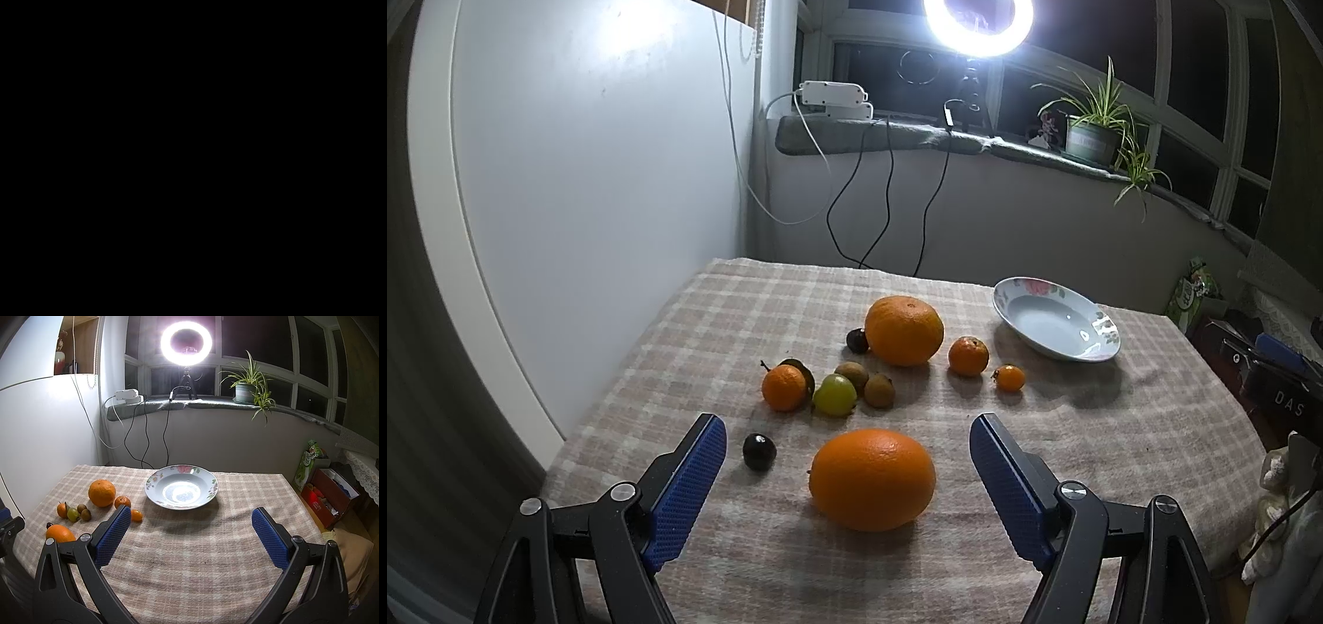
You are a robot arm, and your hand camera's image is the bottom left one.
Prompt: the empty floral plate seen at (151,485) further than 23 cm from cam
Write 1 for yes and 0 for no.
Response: 1

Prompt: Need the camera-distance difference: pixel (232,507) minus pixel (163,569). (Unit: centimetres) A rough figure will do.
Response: Roughly 13 cm.

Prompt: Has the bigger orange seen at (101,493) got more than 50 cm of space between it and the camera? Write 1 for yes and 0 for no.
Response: 0

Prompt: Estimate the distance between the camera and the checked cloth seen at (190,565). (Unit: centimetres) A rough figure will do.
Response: Roughly 21 cm.

